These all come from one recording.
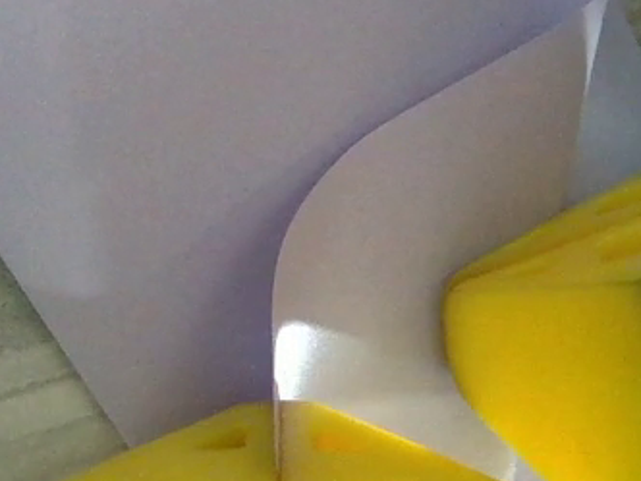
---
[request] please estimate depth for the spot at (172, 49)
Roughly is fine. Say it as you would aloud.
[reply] nine centimetres
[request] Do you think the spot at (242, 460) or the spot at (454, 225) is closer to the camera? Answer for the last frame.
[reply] the spot at (242, 460)
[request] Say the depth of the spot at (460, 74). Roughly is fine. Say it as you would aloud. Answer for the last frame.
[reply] eleven centimetres
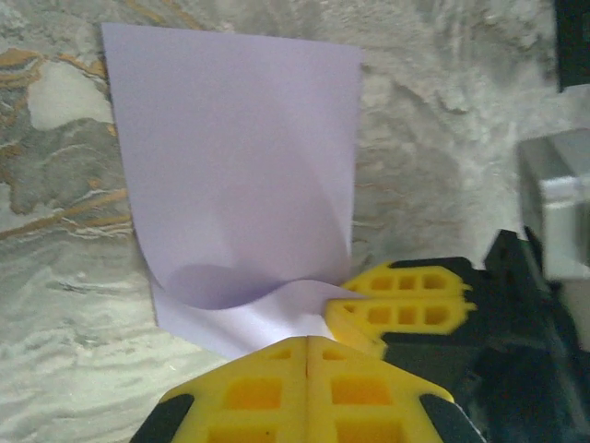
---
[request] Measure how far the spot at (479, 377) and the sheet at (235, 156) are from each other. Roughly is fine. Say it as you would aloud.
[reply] thirteen centimetres
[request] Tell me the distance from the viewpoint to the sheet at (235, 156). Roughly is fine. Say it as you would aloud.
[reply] fourteen centimetres
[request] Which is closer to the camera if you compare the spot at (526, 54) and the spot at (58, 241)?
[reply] the spot at (58, 241)
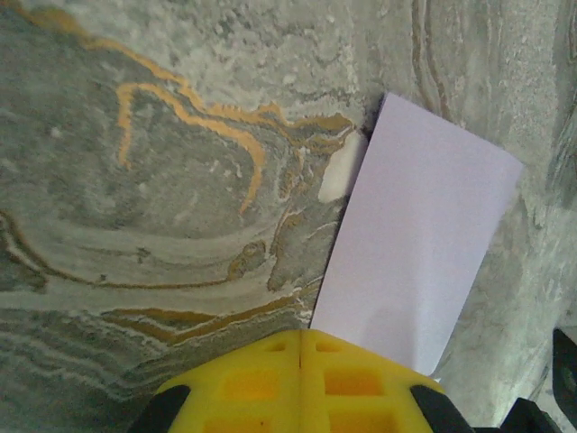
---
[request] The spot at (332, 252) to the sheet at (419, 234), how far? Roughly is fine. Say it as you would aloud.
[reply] four centimetres
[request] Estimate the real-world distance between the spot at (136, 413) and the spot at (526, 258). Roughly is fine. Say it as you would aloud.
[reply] twenty-six centimetres
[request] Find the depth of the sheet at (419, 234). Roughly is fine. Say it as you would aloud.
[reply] twelve centimetres
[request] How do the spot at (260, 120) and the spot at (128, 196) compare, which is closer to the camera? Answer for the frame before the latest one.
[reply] the spot at (128, 196)
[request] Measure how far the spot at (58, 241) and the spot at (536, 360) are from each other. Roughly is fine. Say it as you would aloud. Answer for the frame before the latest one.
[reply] seventeen centimetres
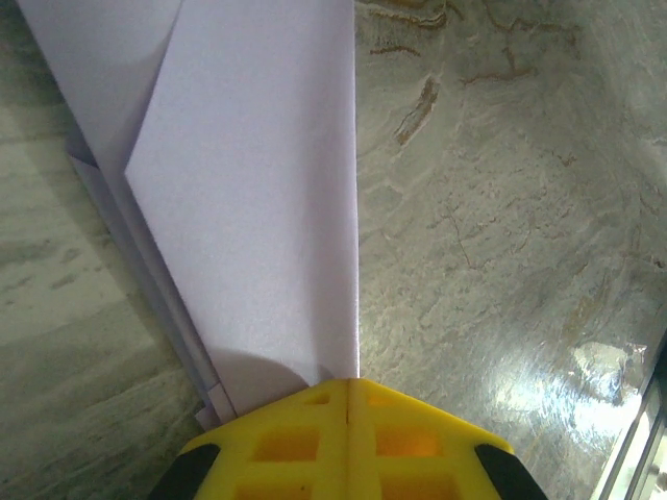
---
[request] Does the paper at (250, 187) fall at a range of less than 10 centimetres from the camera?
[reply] yes
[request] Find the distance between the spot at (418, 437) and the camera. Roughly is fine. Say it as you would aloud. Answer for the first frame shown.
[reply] eleven centimetres
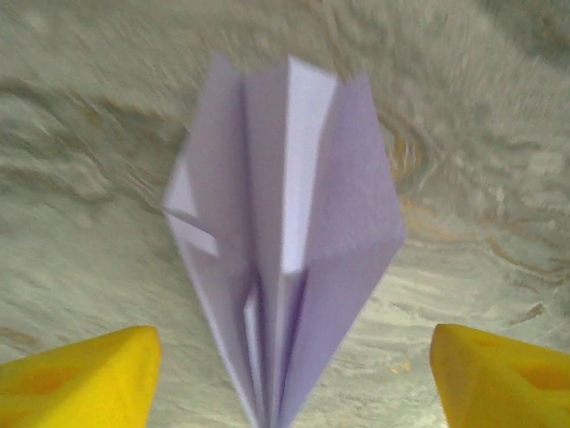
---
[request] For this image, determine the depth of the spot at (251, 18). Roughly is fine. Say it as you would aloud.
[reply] twenty centimetres
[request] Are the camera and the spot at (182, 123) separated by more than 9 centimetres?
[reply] yes
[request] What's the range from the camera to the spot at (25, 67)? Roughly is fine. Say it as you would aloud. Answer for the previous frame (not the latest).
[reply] six centimetres
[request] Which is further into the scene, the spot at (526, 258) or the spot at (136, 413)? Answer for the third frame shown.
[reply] the spot at (526, 258)
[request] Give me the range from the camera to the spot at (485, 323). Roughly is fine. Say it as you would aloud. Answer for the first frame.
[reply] ten centimetres
